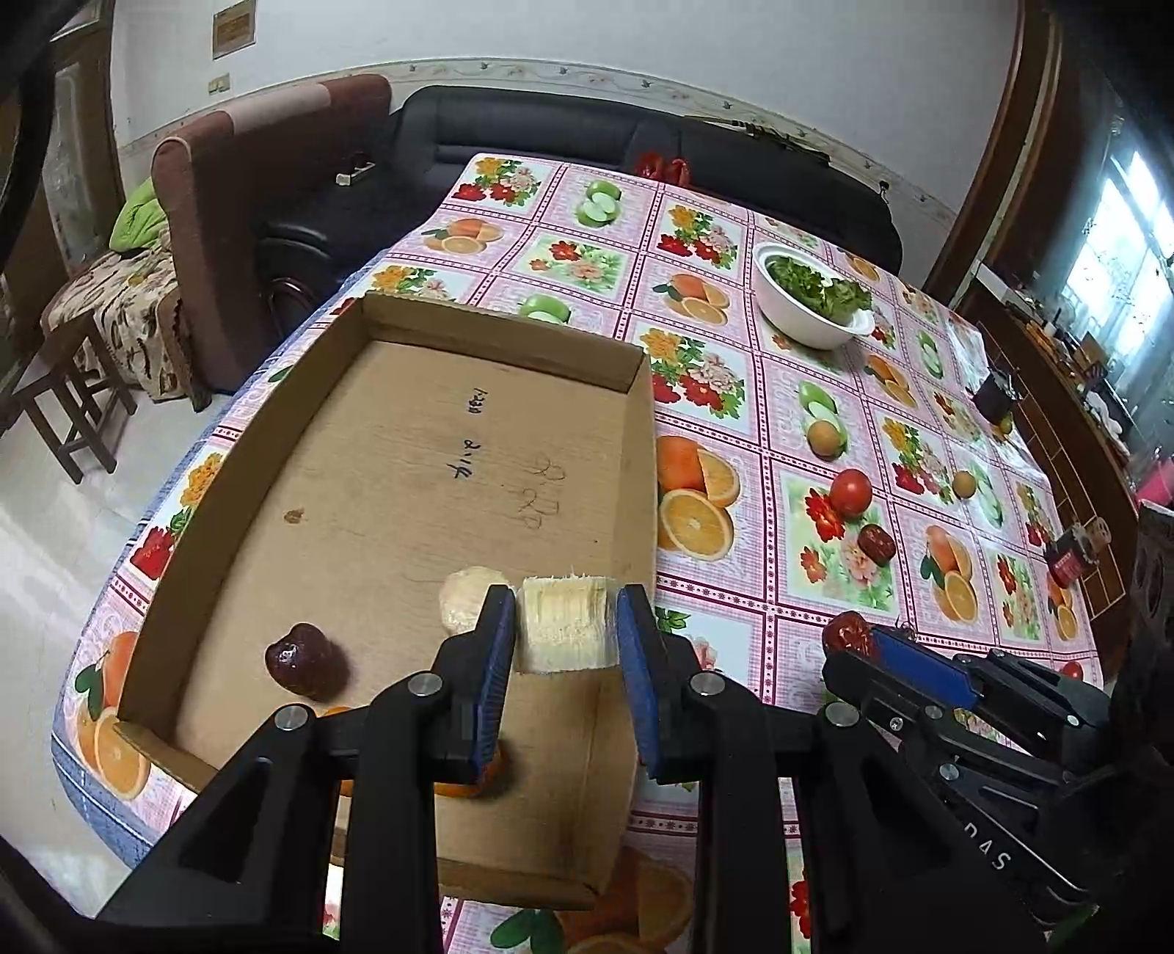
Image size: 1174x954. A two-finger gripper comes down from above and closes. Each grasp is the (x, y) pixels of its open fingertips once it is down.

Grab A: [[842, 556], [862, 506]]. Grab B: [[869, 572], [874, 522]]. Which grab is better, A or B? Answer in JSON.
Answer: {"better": "B", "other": "slips"}

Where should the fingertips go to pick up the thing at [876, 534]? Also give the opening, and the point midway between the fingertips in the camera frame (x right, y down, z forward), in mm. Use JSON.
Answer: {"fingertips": [[868, 578], [883, 522]], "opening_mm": 58, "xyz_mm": [215, 47, 255]}

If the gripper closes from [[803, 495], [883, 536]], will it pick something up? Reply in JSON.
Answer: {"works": false, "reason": "slips"}

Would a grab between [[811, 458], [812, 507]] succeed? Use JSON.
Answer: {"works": false, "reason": "misses"}

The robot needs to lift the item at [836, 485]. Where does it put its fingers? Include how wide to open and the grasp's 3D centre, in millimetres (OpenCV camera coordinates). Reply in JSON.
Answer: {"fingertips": [[805, 474], [882, 518]], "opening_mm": 75, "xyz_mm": [199, 11, 275]}

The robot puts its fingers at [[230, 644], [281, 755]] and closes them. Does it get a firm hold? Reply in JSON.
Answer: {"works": false, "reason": "misses"}

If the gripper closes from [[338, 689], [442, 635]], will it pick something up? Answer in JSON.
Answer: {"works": false, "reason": "finger_hits_object"}

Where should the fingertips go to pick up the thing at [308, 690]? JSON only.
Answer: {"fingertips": [[282, 713], [339, 619]]}

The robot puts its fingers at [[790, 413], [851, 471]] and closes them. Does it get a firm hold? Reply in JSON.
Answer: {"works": true}

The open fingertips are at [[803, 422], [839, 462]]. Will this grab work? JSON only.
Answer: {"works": true}

